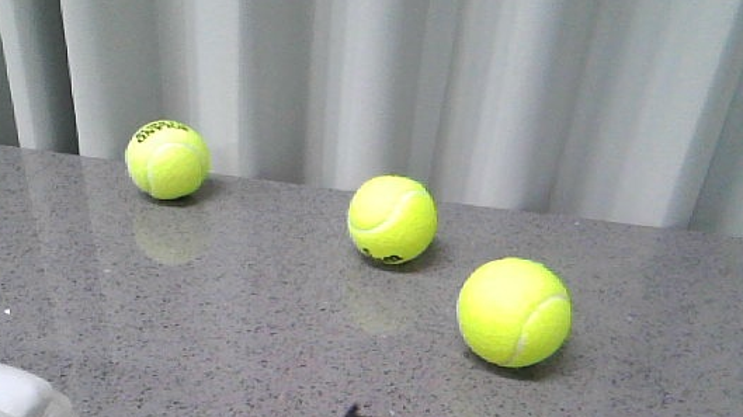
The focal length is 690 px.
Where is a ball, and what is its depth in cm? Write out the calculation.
Pixel: (514, 313)
Edge pixels: (457, 312), (570, 312)
Size in pixels = 570 - 457 = 113 px
Real size ≈ 6.5 cm
Distance = focal length * real size / size in pixels = 690 * 6.5 / 113 = 39.7 cm
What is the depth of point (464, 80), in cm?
61.6
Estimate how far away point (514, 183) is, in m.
0.637
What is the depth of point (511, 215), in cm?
62.4
